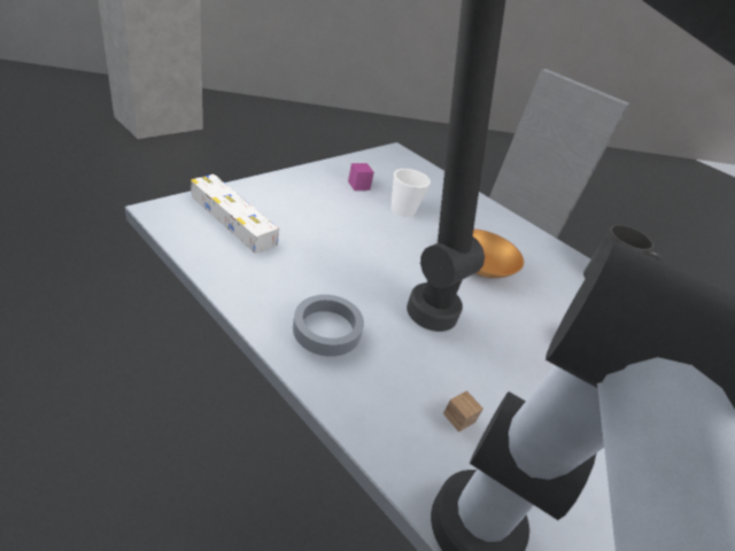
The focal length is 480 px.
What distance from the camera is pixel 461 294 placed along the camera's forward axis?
0.820 m

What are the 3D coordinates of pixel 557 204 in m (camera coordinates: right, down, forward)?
(1.011, -0.376, 2.549)

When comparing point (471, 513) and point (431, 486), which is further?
point (431, 486)

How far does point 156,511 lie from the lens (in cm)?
123.5

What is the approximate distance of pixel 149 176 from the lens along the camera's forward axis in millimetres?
2423

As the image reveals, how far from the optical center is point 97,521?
3.907ft

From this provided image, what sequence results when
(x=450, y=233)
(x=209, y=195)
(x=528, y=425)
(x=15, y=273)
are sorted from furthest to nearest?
(x=15, y=273) > (x=209, y=195) > (x=450, y=233) > (x=528, y=425)

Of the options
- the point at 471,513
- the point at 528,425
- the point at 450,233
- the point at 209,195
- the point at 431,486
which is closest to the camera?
the point at 528,425

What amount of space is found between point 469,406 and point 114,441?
1171 mm

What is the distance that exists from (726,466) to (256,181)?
903 mm

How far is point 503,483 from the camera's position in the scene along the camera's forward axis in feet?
1.330

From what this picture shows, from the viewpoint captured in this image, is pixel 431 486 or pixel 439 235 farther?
pixel 439 235

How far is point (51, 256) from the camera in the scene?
1858mm

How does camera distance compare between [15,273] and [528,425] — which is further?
[15,273]

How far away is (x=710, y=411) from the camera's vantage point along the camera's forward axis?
204mm

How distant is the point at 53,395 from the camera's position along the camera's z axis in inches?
56.03

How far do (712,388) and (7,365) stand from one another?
5.876ft

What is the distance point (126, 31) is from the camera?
233.8cm

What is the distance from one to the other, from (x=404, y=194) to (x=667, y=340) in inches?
29.53

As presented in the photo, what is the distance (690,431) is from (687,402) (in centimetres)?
1.2

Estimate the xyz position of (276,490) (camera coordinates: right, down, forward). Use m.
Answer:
(-0.254, 0.600, 1.335)

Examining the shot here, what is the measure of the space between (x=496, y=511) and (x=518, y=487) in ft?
0.192

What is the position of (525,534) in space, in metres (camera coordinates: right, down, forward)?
(0.159, 0.261, 0.483)
